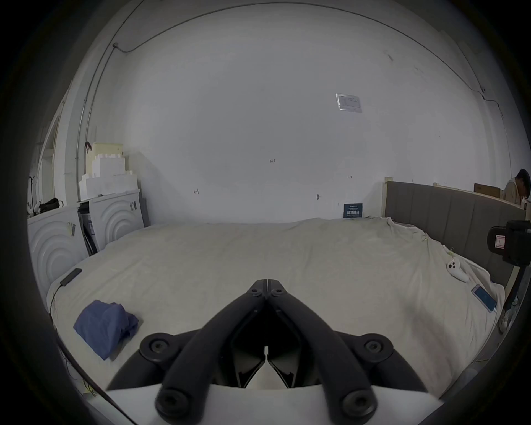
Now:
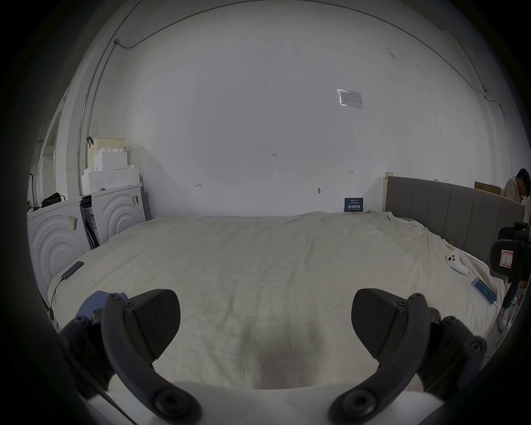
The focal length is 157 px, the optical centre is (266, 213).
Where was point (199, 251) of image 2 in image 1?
[196, 260]
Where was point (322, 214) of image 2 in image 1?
[320, 221]
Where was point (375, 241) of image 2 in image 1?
[374, 249]
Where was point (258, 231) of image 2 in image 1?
[256, 239]
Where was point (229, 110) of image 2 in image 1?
[226, 116]
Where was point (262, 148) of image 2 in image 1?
[260, 154]
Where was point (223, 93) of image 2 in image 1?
[221, 98]
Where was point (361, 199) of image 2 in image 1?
[360, 205]
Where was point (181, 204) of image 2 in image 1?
[179, 210]
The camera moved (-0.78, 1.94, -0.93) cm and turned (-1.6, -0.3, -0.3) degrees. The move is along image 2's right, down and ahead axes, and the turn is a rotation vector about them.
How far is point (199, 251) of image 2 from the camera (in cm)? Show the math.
Same point in image 1: (196, 260)
Lens distortion: too large to triangulate
Depth by eye ≈ 63.0 cm
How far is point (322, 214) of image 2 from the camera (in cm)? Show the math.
Same point in image 1: (320, 221)
Lens distortion: small
With the camera's turn undone = (320, 221) rotated by (1.6, 0.3, 0.3) degrees = (321, 217)
Shift in y = 217 - 214 = 3 px, too small to triangulate
Depth by eye ≈ 111.0 cm
